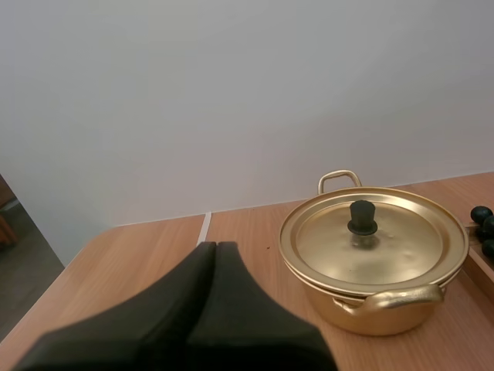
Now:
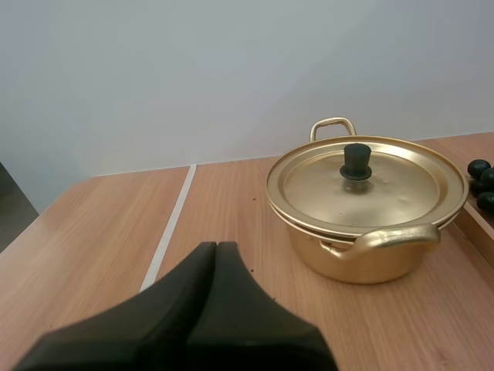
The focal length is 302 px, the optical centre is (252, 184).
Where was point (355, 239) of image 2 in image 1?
[365, 298]
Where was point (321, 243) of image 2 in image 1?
[334, 300]
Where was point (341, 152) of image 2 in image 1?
[348, 205]
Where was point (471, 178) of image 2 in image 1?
[475, 225]
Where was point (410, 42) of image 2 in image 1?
[406, 95]
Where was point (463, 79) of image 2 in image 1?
[460, 125]
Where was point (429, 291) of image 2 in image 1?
[442, 343]
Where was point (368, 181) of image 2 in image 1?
[374, 236]
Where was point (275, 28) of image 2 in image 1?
[281, 89]
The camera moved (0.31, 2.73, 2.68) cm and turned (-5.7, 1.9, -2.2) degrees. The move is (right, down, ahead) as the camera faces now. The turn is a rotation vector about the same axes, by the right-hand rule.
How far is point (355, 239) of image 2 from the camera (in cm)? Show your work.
Match in image 1: (365, 298)
Lens distortion: small
With the camera's turn undone = (365, 298) rotated by (5.7, -1.9, 2.2) degrees = (347, 268)
Disparity in y = 268 - 239 = 29 px
Pixels from centre = 268 - 184 = 84 px
Depth = (focal length * move down - pixels from centre * move ahead) / disparity = (302 * 2.73 - 84 * 2.68) / 29 = (824.46 - 225.12) / 29 = 599.34 / 29 = 20.7 cm
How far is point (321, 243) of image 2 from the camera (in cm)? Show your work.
Match in image 1: (334, 300)
Lens distortion: small
With the camera's turn undone = (334, 300) rotated by (5.7, -1.9, 2.2) degrees = (317, 269)
Disparity in y = 269 - 243 = 26 px
Pixels from centre = 269 - 184 = 85 px
Depth = (focal length * move down - pixels from centre * move ahead) / disparity = (302 * 2.73 - 85 * 2.68) / 26 = (824.46 - 227.8) / 26 = 596.66 / 26 = 22.9 cm
